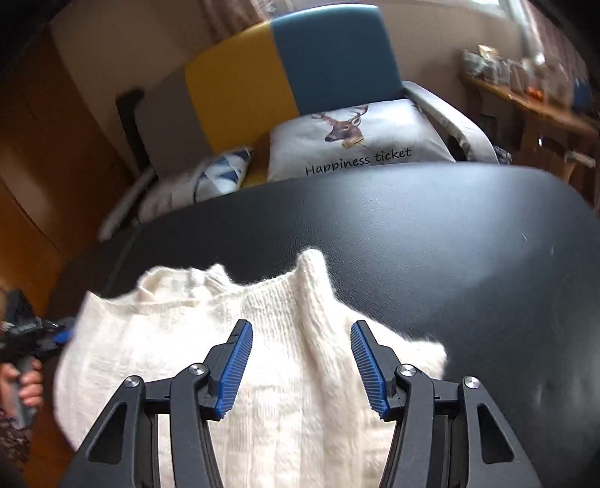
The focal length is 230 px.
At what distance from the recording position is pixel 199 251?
278 mm

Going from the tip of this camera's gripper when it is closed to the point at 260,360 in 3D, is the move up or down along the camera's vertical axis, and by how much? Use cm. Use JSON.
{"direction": "down", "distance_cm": 3.6}

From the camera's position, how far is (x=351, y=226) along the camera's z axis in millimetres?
226

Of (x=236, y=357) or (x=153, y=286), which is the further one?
(x=153, y=286)

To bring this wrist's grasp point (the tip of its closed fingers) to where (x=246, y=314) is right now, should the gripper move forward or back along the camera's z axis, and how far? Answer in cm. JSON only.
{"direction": "forward", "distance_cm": 6.7}

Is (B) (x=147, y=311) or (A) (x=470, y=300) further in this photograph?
(B) (x=147, y=311)

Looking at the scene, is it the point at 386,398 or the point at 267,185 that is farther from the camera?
the point at 267,185

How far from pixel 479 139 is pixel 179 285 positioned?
21.07 inches

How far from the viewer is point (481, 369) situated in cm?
11.4

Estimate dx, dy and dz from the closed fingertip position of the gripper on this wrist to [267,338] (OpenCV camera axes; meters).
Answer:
(-0.026, 0.021, 0.047)

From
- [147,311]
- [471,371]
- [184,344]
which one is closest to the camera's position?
[471,371]

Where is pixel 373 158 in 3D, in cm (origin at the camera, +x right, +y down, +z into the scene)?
(18.0, -25.5, 50.1)

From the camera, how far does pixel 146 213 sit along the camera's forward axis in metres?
0.711

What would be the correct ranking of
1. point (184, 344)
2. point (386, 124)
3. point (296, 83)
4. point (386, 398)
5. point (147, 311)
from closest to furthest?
point (386, 398)
point (184, 344)
point (147, 311)
point (386, 124)
point (296, 83)

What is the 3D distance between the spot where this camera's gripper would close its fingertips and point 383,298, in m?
0.079

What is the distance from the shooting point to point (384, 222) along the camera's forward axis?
0.217 m

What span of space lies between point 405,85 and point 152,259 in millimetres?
870

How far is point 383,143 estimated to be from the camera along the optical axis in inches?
19.00

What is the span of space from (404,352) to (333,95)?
0.760 m

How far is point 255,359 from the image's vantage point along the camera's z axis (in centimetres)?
16.6

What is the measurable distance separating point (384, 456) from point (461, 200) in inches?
9.84

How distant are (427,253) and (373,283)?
0.057 meters

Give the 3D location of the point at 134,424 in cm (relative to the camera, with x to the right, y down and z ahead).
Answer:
(-4.9, 4.7, 4.3)

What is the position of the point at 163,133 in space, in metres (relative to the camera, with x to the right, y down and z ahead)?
(-0.591, -0.570, 0.764)

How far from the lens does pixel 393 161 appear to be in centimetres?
48.8

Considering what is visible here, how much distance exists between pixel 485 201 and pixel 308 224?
209mm

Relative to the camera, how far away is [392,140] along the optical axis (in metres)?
0.475
